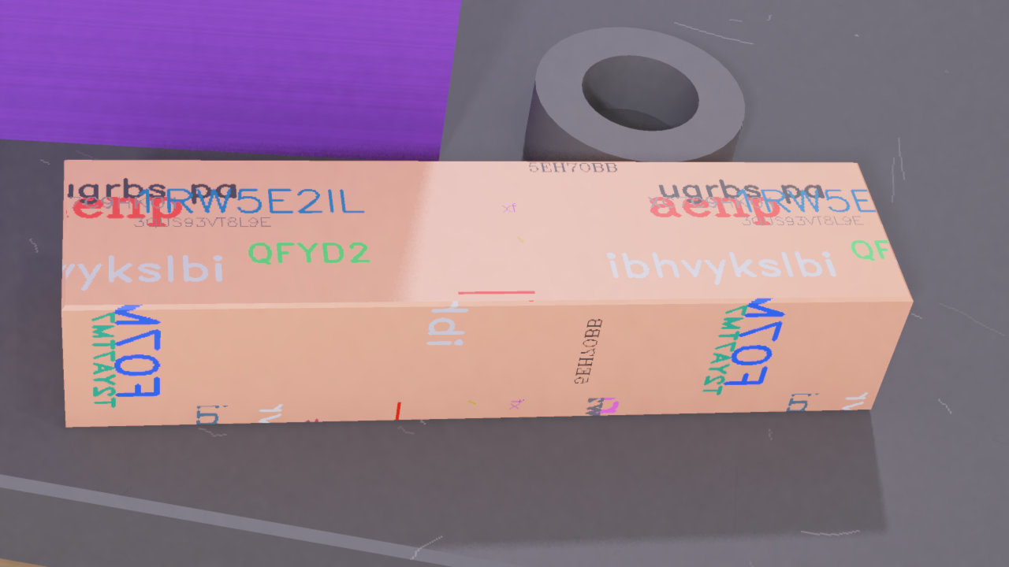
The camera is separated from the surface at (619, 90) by 21.5 inches.
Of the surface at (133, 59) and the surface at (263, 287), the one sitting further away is the surface at (133, 59).
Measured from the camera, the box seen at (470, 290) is 17.1 inches away.
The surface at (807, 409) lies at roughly 18.7 inches from the camera.
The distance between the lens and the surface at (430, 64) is 19.7 inches.
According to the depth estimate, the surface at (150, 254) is 16.9 inches from the camera.
